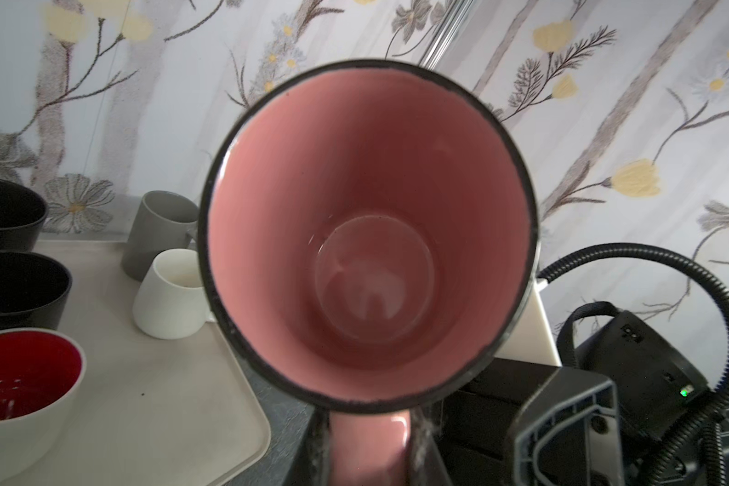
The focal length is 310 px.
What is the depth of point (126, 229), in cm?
55.6
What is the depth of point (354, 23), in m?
0.64
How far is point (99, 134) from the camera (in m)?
0.46
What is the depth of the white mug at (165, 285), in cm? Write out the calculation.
Real size ≈ 11.0 cm
Edges: (157, 255), (179, 338)
Apparent size = √((179 - 157)² + (338 - 255)²) = 86 px
Distance from the camera = focal length · real size / apparent size = 310 · 11.0 / 86 = 39.7 cm
